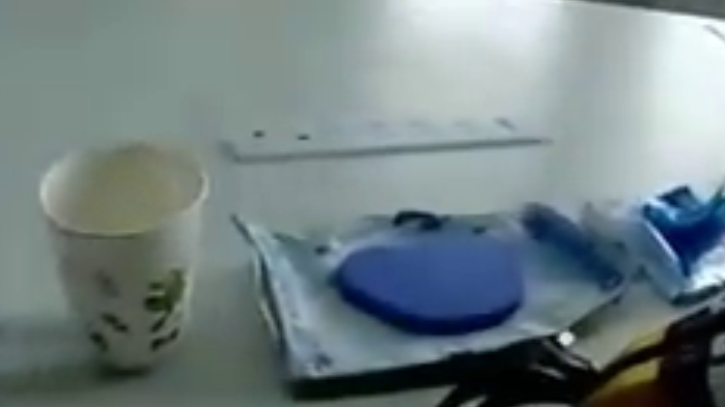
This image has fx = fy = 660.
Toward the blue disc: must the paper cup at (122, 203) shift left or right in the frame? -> right
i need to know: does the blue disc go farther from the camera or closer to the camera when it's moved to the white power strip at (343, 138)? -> farther
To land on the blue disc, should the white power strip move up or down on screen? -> down
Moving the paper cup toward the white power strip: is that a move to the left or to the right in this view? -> right
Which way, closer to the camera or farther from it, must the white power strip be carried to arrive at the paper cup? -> closer
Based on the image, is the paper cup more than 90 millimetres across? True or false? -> false
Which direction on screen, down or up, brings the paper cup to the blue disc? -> down
